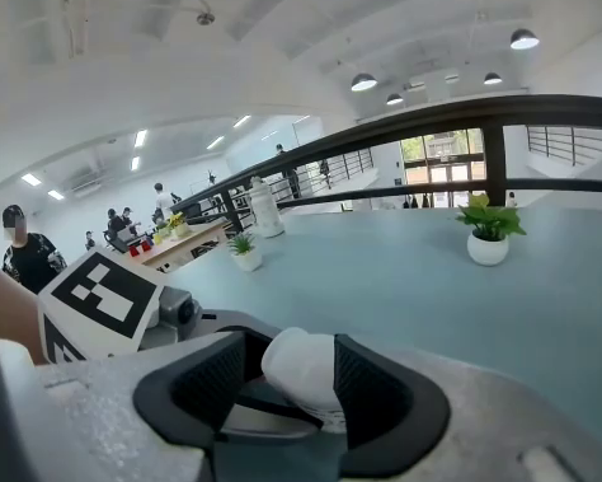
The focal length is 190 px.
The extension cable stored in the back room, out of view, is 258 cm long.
How far is the spot at (304, 346) located from the spot at pixel (304, 366)?
Answer:
~1.5cm
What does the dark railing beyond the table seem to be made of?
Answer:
Painted metal
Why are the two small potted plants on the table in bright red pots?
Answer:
The pots of the two small plants are white, not red.
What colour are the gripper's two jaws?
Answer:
Black
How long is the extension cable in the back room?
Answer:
258 cm
